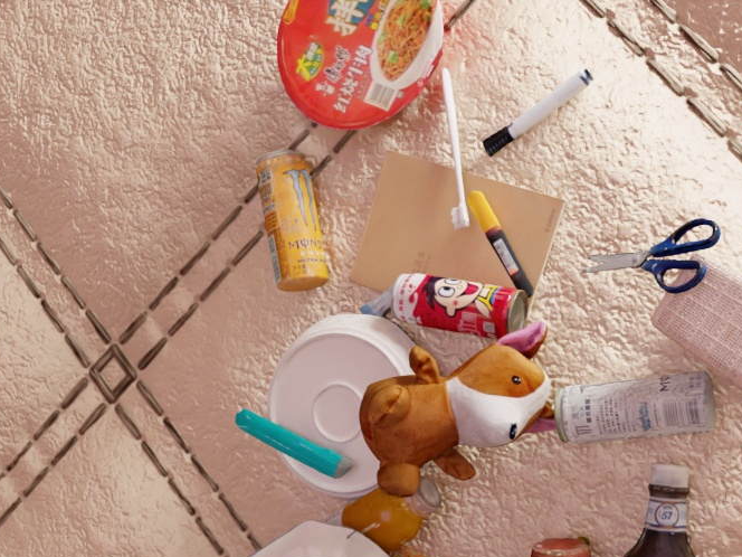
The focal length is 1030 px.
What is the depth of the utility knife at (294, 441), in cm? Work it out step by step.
Edges: (236, 416), (348, 471)
Actual size parallel to the image plane ~ 13.2 cm
Size in the image = sqrt((348 - 236)**2 + (471 - 416)**2) = 125 px
Distance = focal length * actual size / size in the image = 1030 * 13.2 / 125 = 108.8 cm
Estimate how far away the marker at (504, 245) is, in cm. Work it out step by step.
Edges: (471, 191), (531, 297)
Actual size parallel to the image plane ~ 12.4 cm
Size in the image = sqrt((531 - 471)**2 + (297 - 191)**2) = 122 px
Distance = focal length * actual size / size in the image = 1030 * 12.4 / 122 = 104.7 cm
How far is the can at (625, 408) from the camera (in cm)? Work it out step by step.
Edges: (554, 416), (714, 401)
Actual size parallel to the image plane ~ 15.3 cm
Size in the image = sqrt((714 - 554)**2 + (416 - 401)**2) = 161 px
Distance = focal length * actual size / size in the image = 1030 * 15.3 / 161 = 97.9 cm
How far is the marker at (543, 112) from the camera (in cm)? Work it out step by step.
Edges: (484, 151), (591, 74)
Actual size parallel to the image plane ~ 13.4 cm
Size in the image = sqrt((591 - 484)**2 + (151 - 74)**2) = 132 px
Distance = focal length * actual size / size in the image = 1030 * 13.4 / 132 = 104.6 cm
